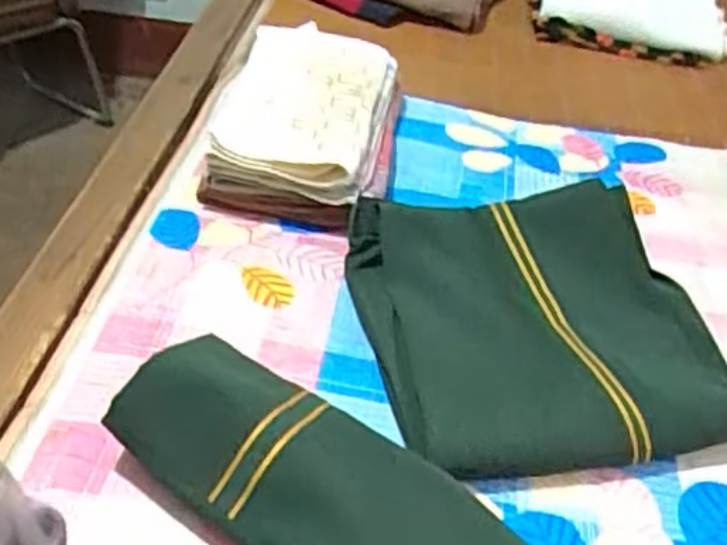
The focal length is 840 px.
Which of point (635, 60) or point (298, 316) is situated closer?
point (298, 316)

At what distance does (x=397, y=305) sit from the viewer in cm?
81.0

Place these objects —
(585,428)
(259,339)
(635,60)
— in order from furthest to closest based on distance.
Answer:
(635,60)
(259,339)
(585,428)

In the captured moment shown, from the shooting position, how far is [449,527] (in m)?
0.578

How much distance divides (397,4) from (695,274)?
2.532ft

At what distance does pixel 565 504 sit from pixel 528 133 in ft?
2.007

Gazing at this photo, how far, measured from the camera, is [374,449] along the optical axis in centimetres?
62.8

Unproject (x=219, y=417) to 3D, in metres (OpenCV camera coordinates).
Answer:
(-0.105, 0.105, 0.611)

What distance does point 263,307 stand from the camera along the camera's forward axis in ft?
2.634

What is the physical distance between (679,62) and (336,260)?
0.791 meters

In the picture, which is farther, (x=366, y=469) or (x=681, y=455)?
(x=681, y=455)

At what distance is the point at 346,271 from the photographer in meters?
0.847

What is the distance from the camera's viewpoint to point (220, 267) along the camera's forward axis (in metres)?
0.843

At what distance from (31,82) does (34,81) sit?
0.015 meters

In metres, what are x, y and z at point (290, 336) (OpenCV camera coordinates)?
(-0.067, 0.059, 0.772)

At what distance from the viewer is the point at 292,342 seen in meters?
0.767

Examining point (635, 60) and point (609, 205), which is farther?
point (635, 60)

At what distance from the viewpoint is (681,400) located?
734mm

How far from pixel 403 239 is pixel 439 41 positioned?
24.05 inches

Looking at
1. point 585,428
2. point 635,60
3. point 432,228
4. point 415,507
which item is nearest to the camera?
point 415,507

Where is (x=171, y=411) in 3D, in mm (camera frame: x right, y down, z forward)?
(-139, 101, 608)

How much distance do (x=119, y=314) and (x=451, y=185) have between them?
42.8cm

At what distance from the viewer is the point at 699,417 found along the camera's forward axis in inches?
28.74
